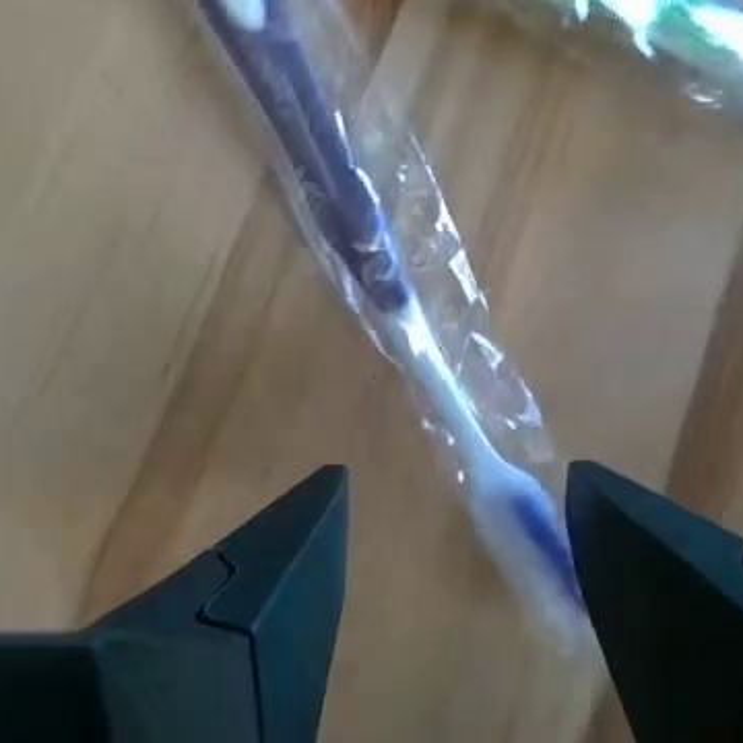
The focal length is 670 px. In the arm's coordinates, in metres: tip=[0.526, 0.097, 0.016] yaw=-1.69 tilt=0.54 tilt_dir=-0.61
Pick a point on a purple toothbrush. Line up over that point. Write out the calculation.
Purple toothbrush: at (349, 228)
Where the gripper would land: (437, 480)
Offset right in the picture ≈ -0.018 m
Offset up in the picture ≈ 0.045 m
Picture right, in the arm's axes = (cos(yaw), sin(yaw)) = (cos(-1.69), sin(-1.69)) = (-0.119, -0.993)
Picture up, in the arm's axes = (-sin(yaw), cos(yaw)) = (0.993, -0.119)
Move = offset right · picture right + offset up · picture up = -0.018 · (-0.119, -0.993) + 0.045 · (0.993, -0.119) = (0.047, 0.013) m
New position = tip + move = (0.526, 0.097) + (0.047, 0.013) = (0.573, 0.110) m
Length of the move = √(0.047² + 0.013²) = 0.049 m
Lined up before moving (within 0.02 m)? 0.049 ≥ 0.02, so no
